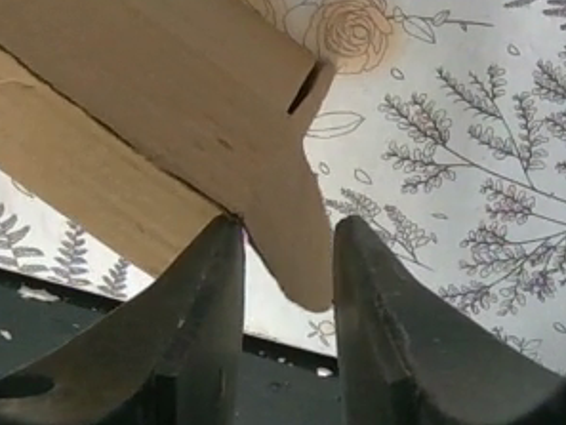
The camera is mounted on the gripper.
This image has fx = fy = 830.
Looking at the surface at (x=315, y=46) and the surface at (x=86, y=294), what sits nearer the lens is the surface at (x=315, y=46).
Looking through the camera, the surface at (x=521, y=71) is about 10 inches away.
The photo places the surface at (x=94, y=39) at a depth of 6 inches.
